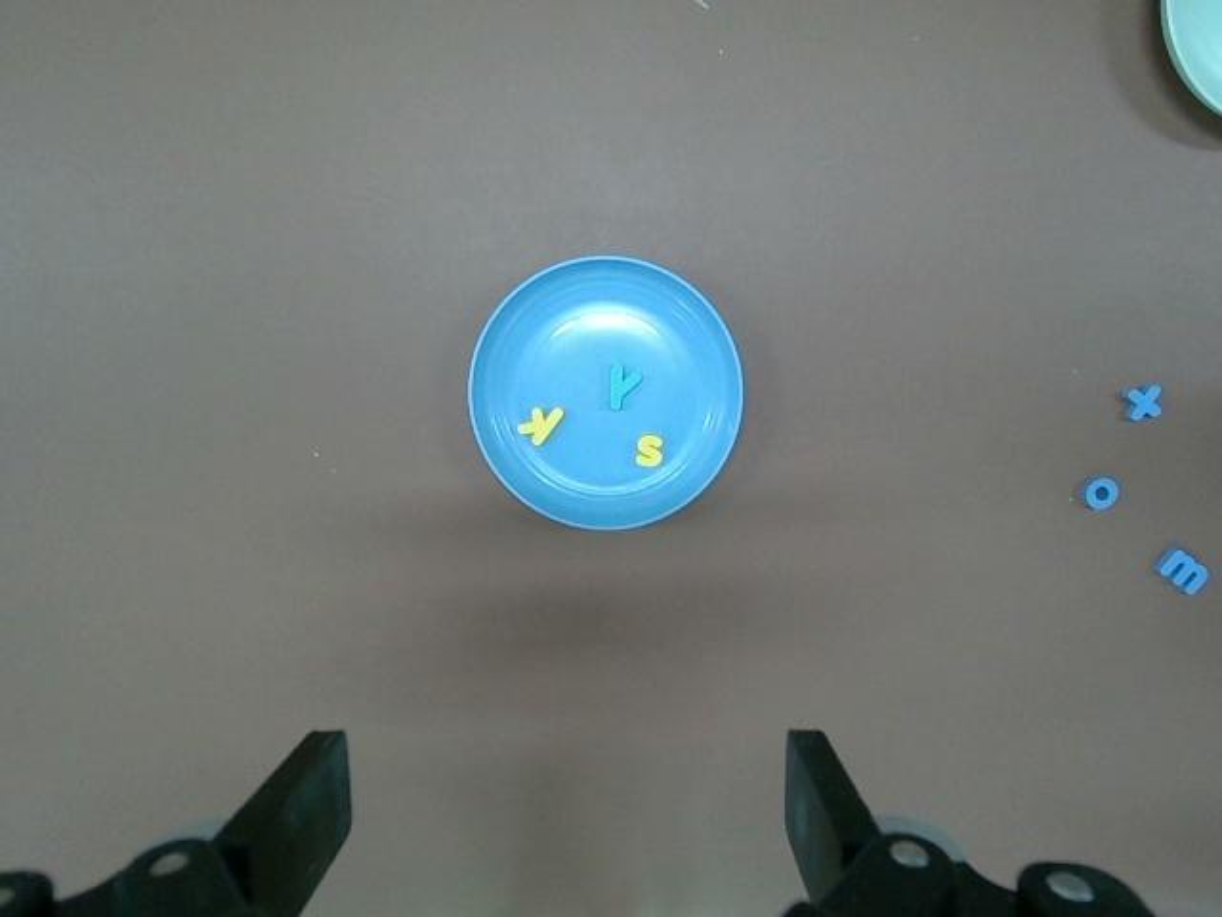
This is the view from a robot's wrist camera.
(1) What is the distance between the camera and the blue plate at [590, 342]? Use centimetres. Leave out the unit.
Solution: 54.7
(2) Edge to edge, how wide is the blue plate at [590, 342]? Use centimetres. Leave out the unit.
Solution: 19.9
